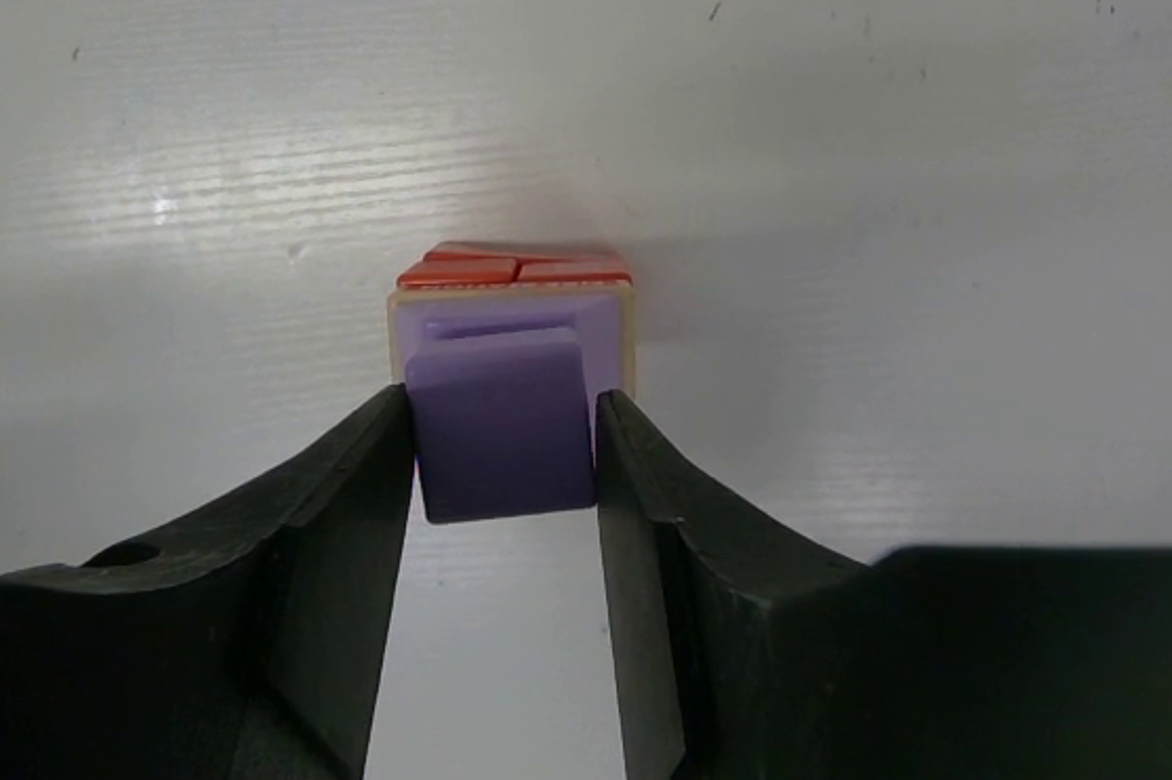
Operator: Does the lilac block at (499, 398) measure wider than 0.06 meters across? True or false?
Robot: False.
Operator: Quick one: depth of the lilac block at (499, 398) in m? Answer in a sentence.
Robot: From where the picture was taken, the lilac block at (499, 398) is about 0.143 meters away.
